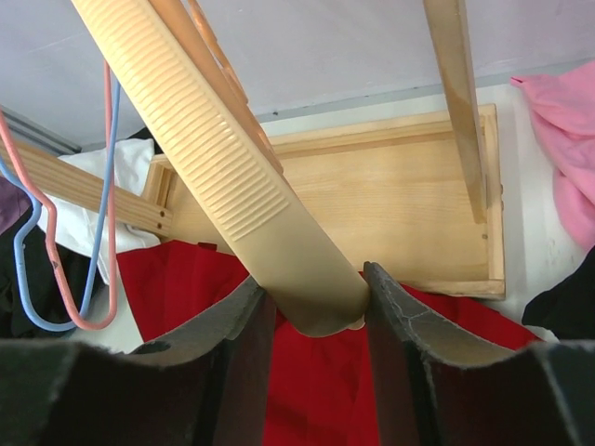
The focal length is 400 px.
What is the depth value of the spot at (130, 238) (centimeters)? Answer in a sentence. Along the camera's viewing axis, the spot at (130, 238) is 63.9 cm out.
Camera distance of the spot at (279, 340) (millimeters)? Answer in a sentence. Looking through the camera, the spot at (279, 340) is about 501 mm away.
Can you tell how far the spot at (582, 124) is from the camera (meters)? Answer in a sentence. The camera is separated from the spot at (582, 124) by 0.448 m.
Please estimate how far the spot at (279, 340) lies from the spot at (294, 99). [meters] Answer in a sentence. The actual distance between the spot at (279, 340) and the spot at (294, 99) is close to 0.403 m.
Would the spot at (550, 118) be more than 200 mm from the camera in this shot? Yes
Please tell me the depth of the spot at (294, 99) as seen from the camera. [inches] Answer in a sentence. Looking through the camera, the spot at (294, 99) is about 27.1 in away.
